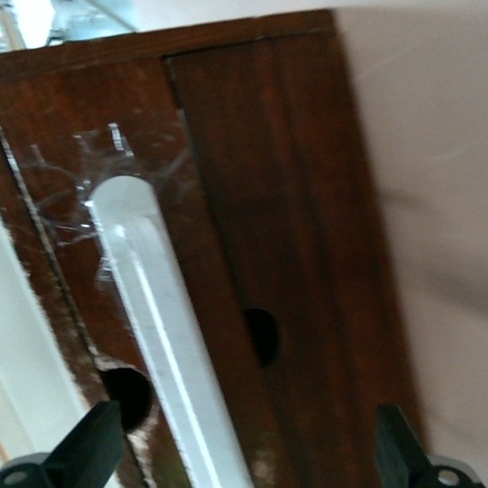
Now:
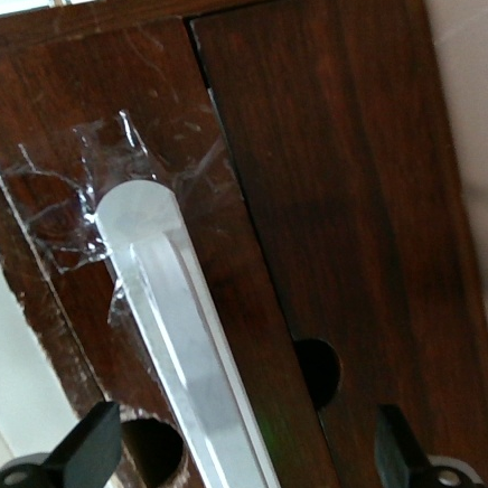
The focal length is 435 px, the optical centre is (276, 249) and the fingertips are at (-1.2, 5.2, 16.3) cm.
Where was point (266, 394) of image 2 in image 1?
[222, 352]
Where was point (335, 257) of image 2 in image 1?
[276, 244]
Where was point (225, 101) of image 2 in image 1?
[193, 119]
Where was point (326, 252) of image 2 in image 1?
[269, 239]
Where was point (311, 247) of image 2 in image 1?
[258, 235]
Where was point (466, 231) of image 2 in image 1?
[377, 226]
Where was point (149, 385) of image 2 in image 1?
[126, 339]
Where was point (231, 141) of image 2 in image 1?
[197, 150]
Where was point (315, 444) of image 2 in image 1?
[261, 397]
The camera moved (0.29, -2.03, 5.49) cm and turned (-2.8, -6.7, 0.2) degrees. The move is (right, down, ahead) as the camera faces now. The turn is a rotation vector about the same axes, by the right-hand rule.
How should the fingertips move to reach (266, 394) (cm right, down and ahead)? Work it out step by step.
Match in image 1: (222, 352)
Lens distortion: small
Without the rotation = (222, 352) rotated by (2.8, 6.7, -0.2) degrees = (274, 329)
Parallax in y = 329 - 394 = -65 px
Pixels from centre = 329 - 249 = 80 px
Depth = (focal length * move down - pixels from centre * move ahead) / parallax = (435 * (-2.03) - 80 * 5.49) / (-65) = (-883.05 - 439.2) / (-65) = -1322.25 / (-65) = 20.3 cm
Right of the camera = (x - centre x) * depth / focal length = (266 - 276) * 20.3 / 435 = -0.5 cm
Down from the camera = (y - centre y) * depth / focal length = (394 - 249) * 20.3 / 435 = 6.8 cm
From the fingertips = (right, down, depth) - fingertips = (-0.5, 6.8, 20.3) - (-1.2, 5.2, 16.3) = (0.7, 1.6, 4.0) cm
Between the fingers? no
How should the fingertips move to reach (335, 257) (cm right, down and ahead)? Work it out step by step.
Match in image 1: (276, 244)
Lens distortion: small
Without the rotation = (276, 244) rotated by (2.8, 6.7, -0.2) degrees = (327, 222)
Parallax in y = 222 - 257 = -35 px
Pixels from centre = 222 - 249 = -27 px
Depth = (focal length * move down - pixels from centre * move ahead) / parallax = (435 * (-2.03) - (-27) * 5.49) / (-35) = (-883.05 - (-148.23)) / (-35) = -734.82 / (-35) = 21.0 cm
Right of the camera = (x - centre x) * depth / focal length = (335 - 276) * 21.0 / 435 = 2.8 cm
Down from the camera = (y - centre y) * depth / focal length = (257 - 249) * 21.0 / 435 = 0.4 cm
From the fingertips = (right, down, depth) - fingertips = (2.8, 0.4, 21.0) - (-1.2, 5.2, 16.3) = (4.0, -4.8, 4.7) cm
Between the fingers? no
